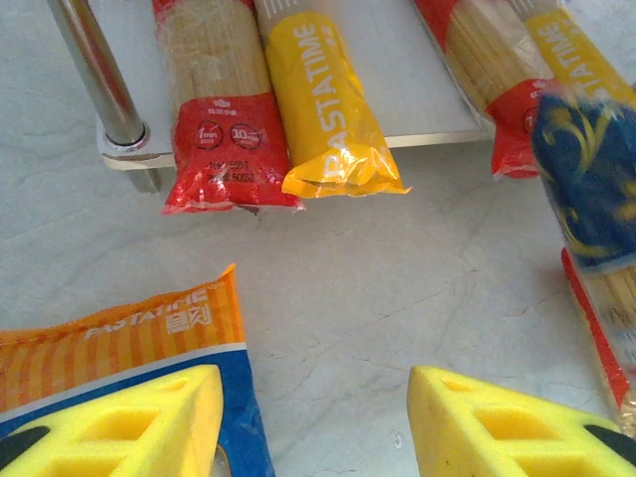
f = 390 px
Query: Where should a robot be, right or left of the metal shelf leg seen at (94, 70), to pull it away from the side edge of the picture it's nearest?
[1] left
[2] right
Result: 2
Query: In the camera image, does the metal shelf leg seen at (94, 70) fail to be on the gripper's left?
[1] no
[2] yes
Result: 1
